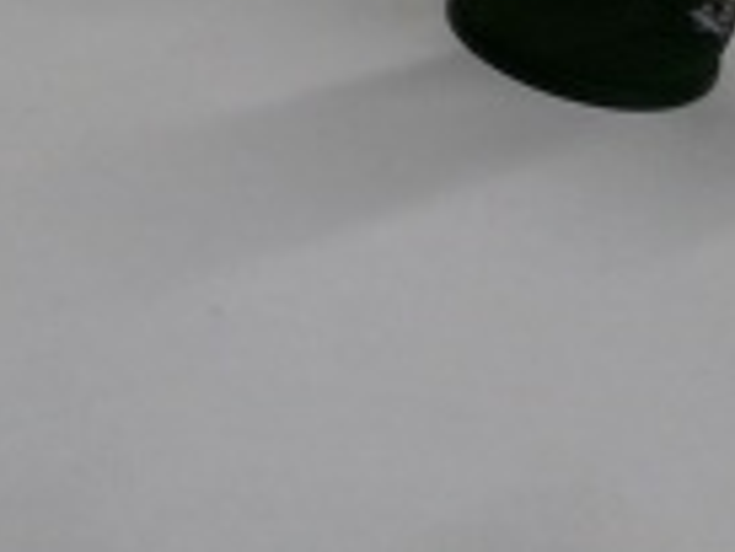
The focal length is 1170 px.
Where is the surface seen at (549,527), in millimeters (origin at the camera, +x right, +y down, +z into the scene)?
(32, 45, 213)

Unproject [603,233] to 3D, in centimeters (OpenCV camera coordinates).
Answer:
(5.6, -1.0, 28.8)

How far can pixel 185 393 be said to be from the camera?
0.715 feet

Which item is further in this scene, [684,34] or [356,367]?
[684,34]

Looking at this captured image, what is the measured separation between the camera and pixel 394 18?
1.157ft

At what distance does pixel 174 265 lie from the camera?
245 millimetres

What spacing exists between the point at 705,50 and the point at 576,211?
77 millimetres

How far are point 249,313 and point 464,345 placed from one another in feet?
0.148

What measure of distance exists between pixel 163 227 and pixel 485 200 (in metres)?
0.081

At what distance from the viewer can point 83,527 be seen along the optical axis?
0.622ft

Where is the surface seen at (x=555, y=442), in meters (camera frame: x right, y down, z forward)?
(0.036, 0.032, 0.230)

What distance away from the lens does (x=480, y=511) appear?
0.212 m

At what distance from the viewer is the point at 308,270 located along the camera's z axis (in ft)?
0.832

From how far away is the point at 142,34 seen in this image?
317mm

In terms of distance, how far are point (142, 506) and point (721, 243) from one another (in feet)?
0.541

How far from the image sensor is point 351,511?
0.673ft

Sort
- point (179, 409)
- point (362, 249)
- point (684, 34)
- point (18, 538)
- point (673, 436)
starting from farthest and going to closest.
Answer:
point (684, 34), point (362, 249), point (673, 436), point (179, 409), point (18, 538)

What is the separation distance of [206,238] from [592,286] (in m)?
0.088

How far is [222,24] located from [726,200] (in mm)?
144

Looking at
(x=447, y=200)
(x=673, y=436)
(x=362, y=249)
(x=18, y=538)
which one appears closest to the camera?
(x=18, y=538)

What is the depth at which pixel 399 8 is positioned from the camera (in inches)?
14.08

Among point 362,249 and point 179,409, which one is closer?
point 179,409

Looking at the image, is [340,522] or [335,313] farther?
[335,313]
